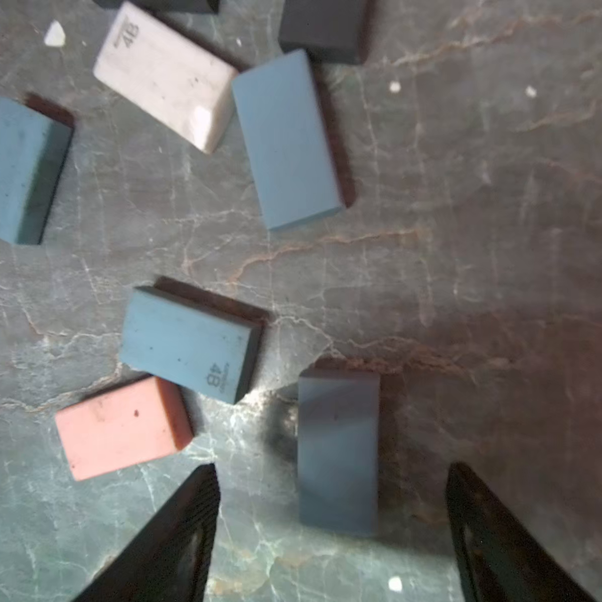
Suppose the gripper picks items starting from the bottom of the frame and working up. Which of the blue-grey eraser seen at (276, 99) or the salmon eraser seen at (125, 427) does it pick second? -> The blue-grey eraser.
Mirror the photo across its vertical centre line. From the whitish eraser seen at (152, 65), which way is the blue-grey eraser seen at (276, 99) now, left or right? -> Left.
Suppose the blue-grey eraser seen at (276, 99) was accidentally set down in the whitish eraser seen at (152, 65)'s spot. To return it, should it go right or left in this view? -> Right.
